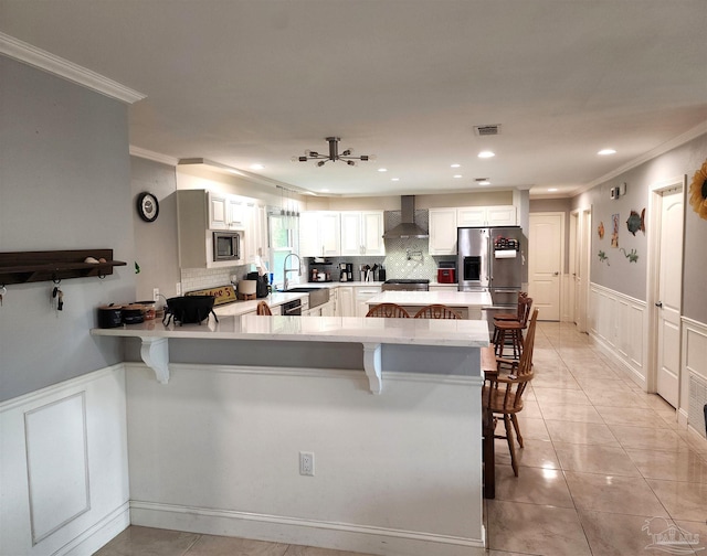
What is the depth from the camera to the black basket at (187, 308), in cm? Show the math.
Opposite edges: (163, 318), (216, 315)
Real size across the view ~ 29.7 cm
Size in the image = sqrt((216 - 163)**2 + (318 - 315)**2) = 53 px
Focal length ~ 480 px
Distance = focal length * real size / size in the image = 480 * 29.7 / 53 = 269.0 cm
